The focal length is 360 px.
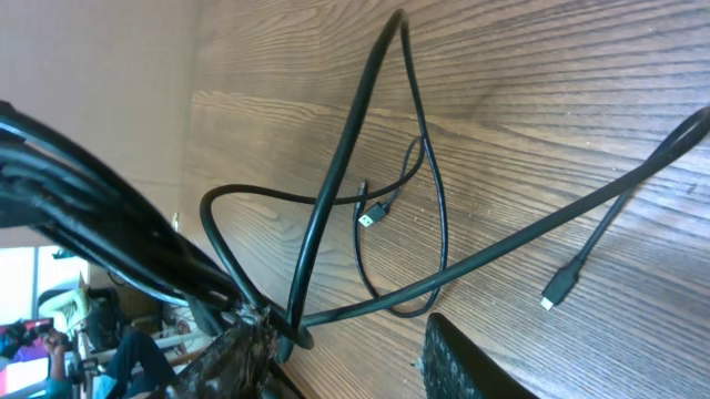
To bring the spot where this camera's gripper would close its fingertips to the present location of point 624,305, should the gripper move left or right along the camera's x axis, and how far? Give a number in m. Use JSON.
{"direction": "right", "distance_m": 0.164}

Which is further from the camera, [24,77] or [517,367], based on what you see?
[24,77]

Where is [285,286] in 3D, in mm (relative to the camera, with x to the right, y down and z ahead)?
(-93, 124, 502)

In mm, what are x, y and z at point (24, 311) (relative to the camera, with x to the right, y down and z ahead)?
(-2919, 1022, 3184)

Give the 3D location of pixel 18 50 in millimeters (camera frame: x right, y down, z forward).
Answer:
(-600, -265, 643)

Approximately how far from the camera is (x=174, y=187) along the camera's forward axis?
34.00 inches

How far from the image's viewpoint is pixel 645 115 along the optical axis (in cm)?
21.0

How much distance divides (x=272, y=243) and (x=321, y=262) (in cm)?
12.1

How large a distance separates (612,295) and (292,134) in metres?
0.401

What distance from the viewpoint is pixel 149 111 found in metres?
0.793

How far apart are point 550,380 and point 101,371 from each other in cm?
230.5

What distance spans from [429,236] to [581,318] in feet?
0.422

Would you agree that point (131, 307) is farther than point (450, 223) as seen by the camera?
Yes

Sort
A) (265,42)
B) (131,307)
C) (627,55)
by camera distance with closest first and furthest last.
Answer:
1. (627,55)
2. (265,42)
3. (131,307)

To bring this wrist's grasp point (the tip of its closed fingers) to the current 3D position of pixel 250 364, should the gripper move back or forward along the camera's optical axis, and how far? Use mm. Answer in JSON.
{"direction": "back", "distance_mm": 24}

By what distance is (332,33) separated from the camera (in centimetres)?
44.0

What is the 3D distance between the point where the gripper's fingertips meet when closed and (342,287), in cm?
32.4

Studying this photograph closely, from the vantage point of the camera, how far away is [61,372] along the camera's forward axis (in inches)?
75.31

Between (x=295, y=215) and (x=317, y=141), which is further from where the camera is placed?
(x=295, y=215)

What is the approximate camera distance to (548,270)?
248mm

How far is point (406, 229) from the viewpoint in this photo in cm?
34.3

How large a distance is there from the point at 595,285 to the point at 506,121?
0.128 meters

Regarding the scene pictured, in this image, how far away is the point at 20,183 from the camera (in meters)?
0.112

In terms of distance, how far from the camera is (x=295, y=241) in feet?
1.594

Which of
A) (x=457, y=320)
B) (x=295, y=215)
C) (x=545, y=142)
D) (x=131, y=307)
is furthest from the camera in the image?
(x=131, y=307)

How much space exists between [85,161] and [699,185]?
282 millimetres

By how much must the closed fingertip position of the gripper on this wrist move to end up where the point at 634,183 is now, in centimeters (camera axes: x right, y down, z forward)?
(16.4, -4.3, 11.2)
